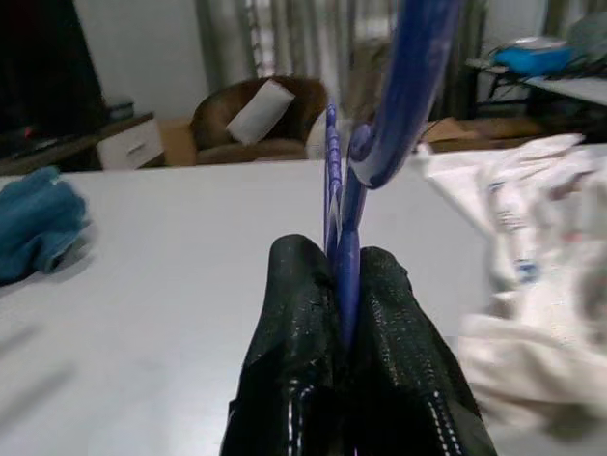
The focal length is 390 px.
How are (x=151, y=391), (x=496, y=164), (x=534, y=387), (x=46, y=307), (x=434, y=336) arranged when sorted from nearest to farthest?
(x=434, y=336) < (x=534, y=387) < (x=151, y=391) < (x=46, y=307) < (x=496, y=164)

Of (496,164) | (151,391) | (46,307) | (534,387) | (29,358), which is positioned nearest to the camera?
(534,387)

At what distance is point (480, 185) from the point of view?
45.9cm

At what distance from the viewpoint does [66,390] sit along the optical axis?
0.283 m

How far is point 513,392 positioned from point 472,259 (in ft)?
0.563

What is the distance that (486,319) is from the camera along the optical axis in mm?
226

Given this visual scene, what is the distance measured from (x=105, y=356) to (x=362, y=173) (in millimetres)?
318

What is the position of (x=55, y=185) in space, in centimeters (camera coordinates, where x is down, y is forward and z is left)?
(-5.2, 47.4, 30.3)

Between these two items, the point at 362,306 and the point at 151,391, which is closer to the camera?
the point at 362,306

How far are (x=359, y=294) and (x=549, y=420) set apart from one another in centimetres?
18.8

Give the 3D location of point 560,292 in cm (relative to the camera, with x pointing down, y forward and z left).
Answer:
(4.2, 25.5, -16.8)

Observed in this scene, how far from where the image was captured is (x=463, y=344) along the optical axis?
215 millimetres

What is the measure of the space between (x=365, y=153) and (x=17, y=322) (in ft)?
1.440

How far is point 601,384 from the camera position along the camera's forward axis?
174 mm

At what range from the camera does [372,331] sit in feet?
0.217

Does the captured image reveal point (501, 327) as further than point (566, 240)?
No

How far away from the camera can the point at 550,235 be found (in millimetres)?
319

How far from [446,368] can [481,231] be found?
1.174 ft

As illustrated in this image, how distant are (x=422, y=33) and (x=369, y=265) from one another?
0.045m

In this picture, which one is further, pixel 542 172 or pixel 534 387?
pixel 542 172

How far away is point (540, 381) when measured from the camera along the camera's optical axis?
18.8cm

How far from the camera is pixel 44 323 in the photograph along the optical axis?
36.7 cm

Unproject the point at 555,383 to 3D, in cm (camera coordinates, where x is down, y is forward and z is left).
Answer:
(7.4, 18.5, -12.0)
